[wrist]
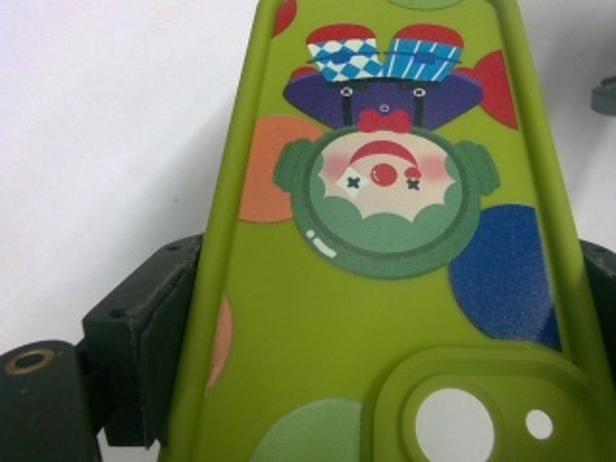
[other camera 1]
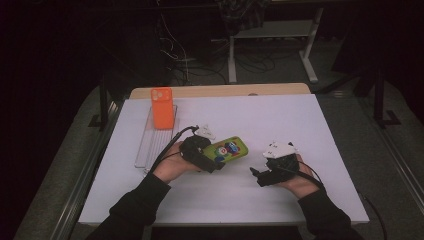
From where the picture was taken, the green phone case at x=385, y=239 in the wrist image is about 7.6 cm away.
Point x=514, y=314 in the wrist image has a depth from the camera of 6.8 cm.
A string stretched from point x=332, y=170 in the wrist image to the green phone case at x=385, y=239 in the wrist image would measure 1.9 cm.
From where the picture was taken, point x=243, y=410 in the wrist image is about 6.6 cm away.
